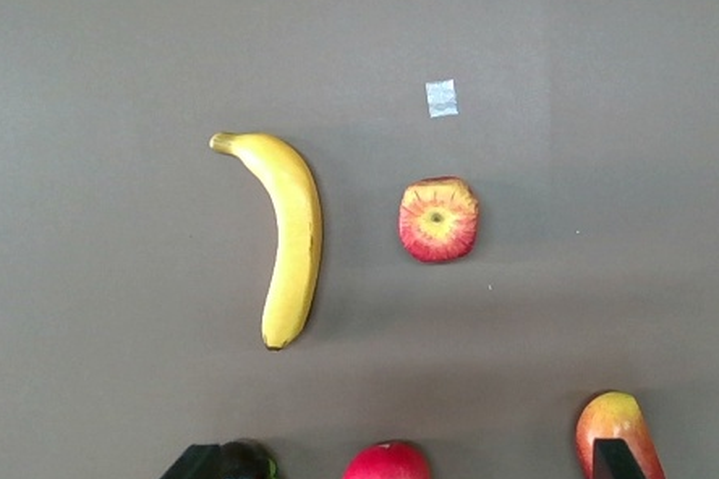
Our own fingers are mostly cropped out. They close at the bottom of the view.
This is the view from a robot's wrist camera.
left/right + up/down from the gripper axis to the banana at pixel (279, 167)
It's 13.3 cm to the left and 7.3 cm up.
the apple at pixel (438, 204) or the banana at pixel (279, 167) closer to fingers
My pick is the apple.
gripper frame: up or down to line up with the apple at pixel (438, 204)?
For pointing at the apple at pixel (438, 204), the required vertical shift in the gripper's frame is up.
